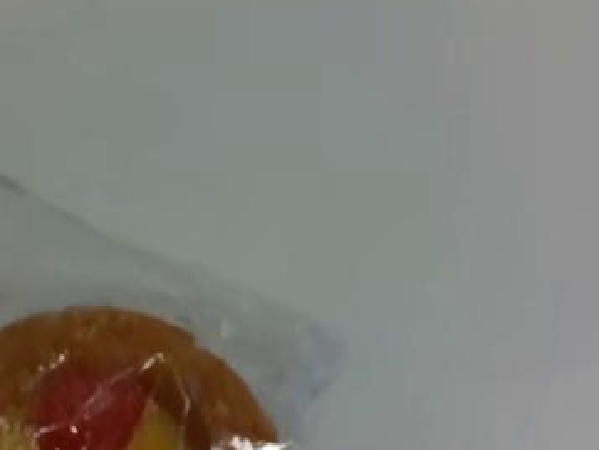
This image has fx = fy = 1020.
Question: At what distance from the camera does the spot at pixel (443, 73) appear? I need it in cm. Tell me briefly.
Answer: Approximately 24.4 cm.

Question: At what distance from the camera does the spot at pixel (265, 130) appear? I need it in cm. Tell me briefly.
Answer: Approximately 23.1 cm.

Question: At what distance from the camera does the spot at pixel (373, 427) appear? I need it in cm. Tell me briefly.
Answer: Approximately 20.8 cm.

